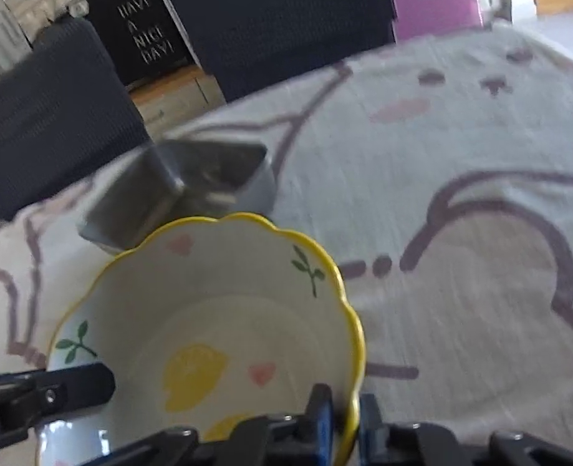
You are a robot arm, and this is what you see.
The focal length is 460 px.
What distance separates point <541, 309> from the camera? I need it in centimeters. 20.6
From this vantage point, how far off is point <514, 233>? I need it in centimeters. 24.1
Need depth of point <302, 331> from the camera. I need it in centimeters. 15.9
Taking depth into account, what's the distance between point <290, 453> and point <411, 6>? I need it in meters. 1.765
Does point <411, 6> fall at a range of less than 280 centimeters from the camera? yes
